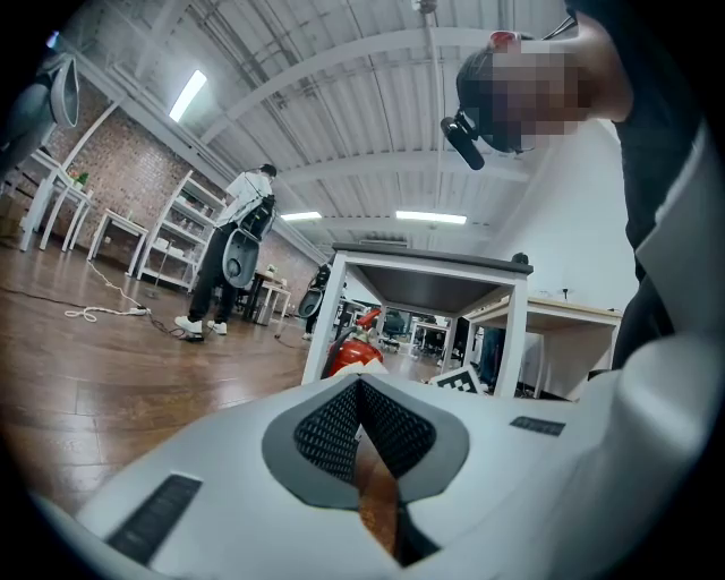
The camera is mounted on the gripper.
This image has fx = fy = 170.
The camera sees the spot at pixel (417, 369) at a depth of 2.1 meters.
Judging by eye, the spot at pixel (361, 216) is 4.2 meters from the camera.
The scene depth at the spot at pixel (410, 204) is 3.3 meters.
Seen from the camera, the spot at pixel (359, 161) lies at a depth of 2.4 meters.
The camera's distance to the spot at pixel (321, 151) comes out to 2.5 meters.
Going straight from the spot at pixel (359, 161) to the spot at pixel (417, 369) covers 3.2 meters.
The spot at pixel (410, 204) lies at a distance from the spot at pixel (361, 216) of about 1.3 meters.
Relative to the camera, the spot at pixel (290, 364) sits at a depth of 1.2 meters.
